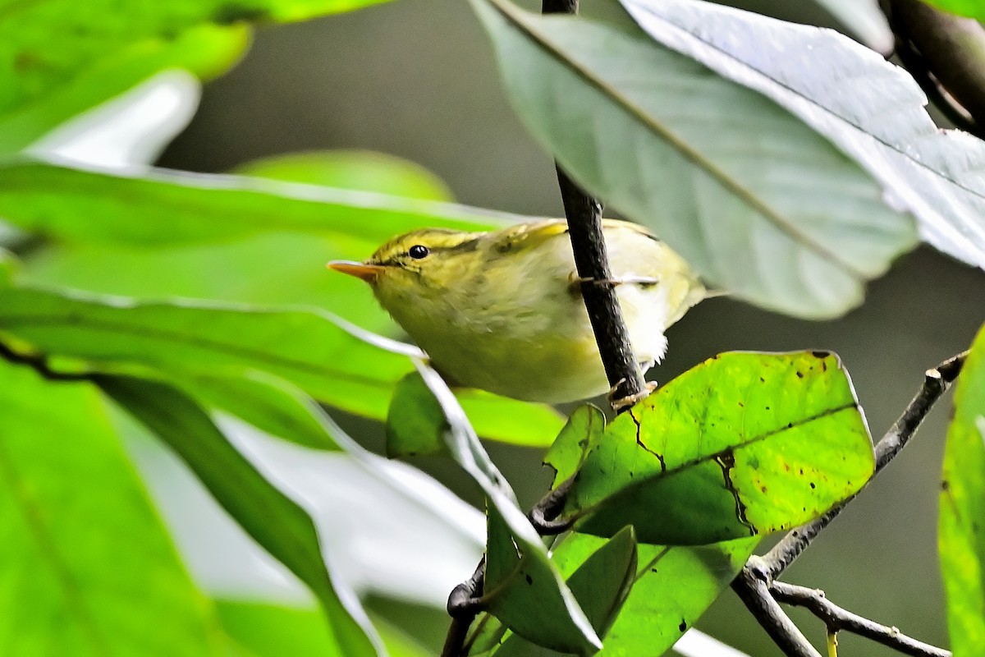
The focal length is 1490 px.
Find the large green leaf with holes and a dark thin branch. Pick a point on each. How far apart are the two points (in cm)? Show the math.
Large green leaf with holes: at (728, 452), depth ~ 30.7 cm
Dark thin branch: at (599, 292), depth ~ 31.4 cm
Gap across the image ~ 4.2 cm
Depth gap = 31.4 - 30.7 = 0.7 cm
Straight-line distance = sqrt(gap across the image**2 + depth gap**2) = sqrt(4.2**2 + 0.7**2) = 4.3 cm
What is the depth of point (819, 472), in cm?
30.2
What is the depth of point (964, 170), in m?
0.30
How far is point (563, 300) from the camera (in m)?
0.44
